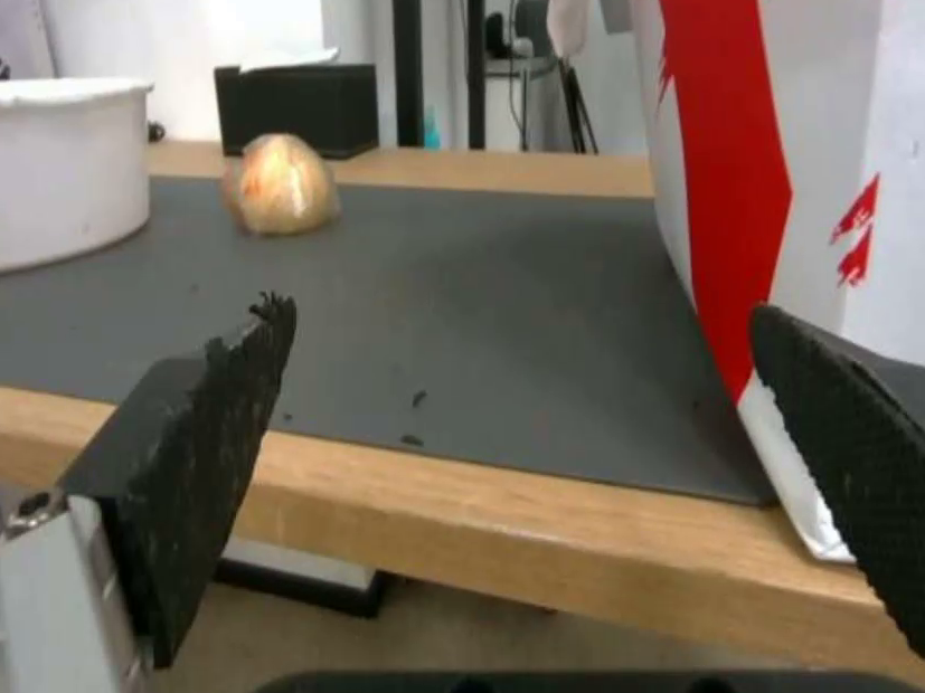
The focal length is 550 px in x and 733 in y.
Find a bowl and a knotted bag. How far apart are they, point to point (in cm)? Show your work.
Bowl: pixel (41, 171), depth ≈ 38.0 cm
Knotted bag: pixel (280, 183), depth ≈ 44.6 cm
Offset in the image plane ≈ 14.5 cm
Depth offset = 44.6 - 38.0 = 6.6 cm
Distance = sqrt(offset in the image plane^2 + depth offset^2) = sqrt(14.5^2 + 6.6^2) = 15.9 cm
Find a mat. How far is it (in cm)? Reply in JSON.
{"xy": [478, 294], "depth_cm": 37.1}
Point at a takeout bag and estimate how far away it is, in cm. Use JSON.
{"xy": [836, 138], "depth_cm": 15.9}
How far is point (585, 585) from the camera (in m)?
0.21
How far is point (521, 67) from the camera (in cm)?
188.9
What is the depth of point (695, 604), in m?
0.20
